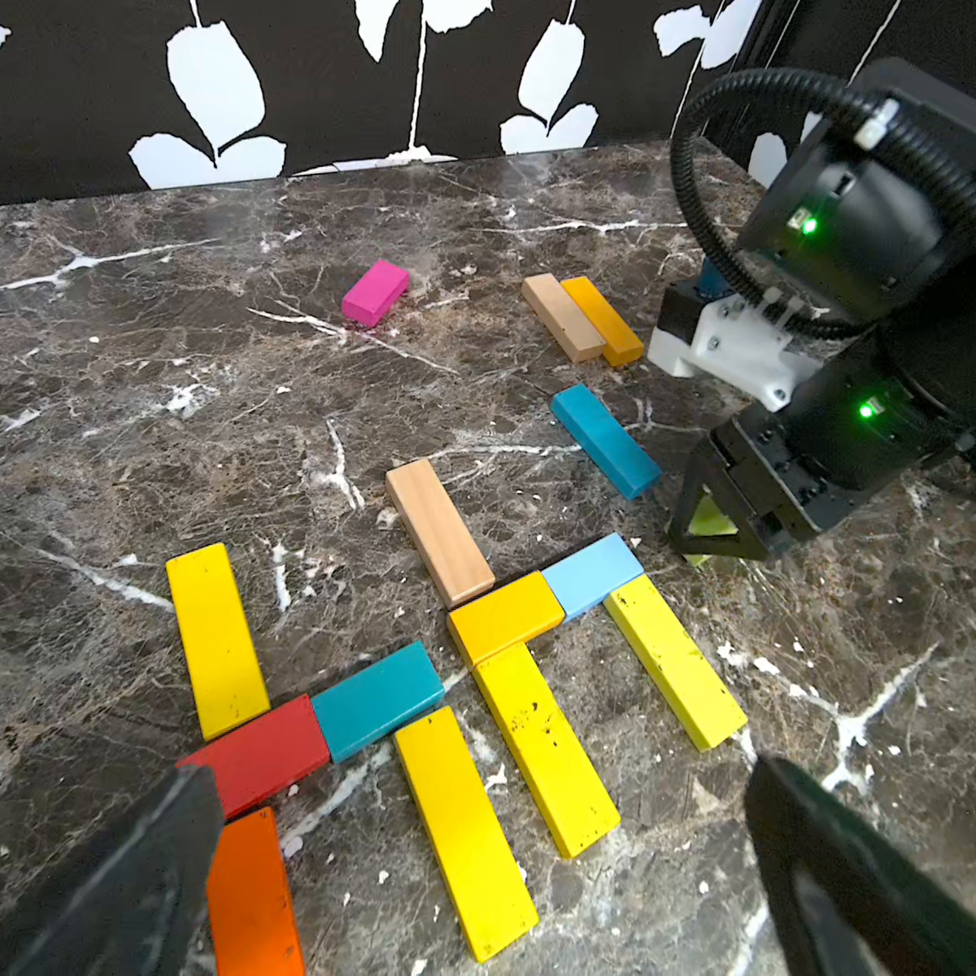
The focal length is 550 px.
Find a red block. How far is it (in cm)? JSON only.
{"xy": [273, 750], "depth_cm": 24.6}
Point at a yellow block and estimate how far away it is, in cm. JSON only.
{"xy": [490, 896], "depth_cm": 23.0}
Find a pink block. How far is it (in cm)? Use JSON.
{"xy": [382, 286], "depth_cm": 44.3}
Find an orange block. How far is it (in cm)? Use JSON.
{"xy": [257, 947], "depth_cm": 21.1}
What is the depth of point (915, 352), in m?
0.21
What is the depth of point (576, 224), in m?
0.57
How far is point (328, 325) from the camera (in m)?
0.43
